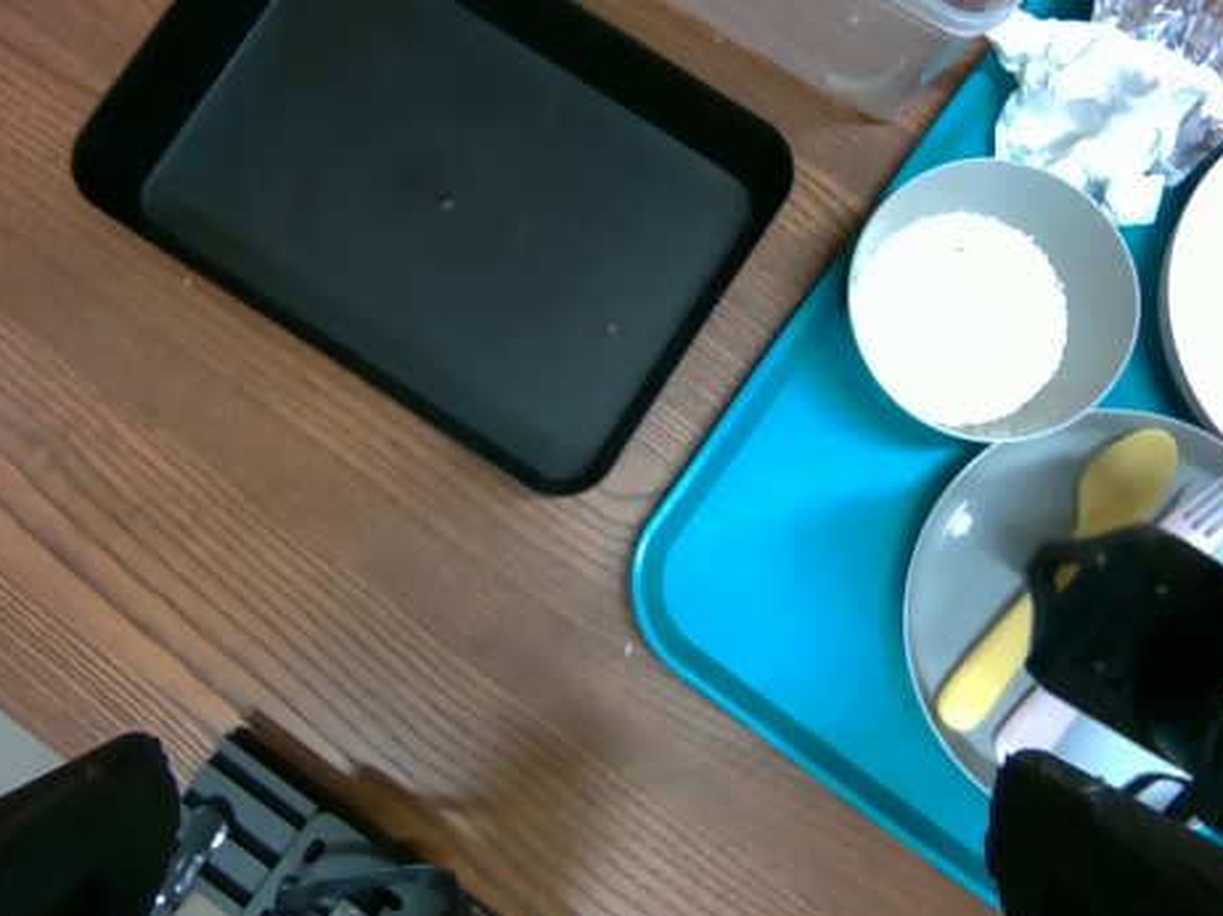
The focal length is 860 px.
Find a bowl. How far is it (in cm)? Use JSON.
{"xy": [1001, 189], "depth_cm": 37.0}
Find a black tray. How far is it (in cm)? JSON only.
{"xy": [504, 260], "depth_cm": 40.0}
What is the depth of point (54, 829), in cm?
7.4
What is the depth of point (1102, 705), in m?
0.29
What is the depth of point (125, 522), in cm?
39.4
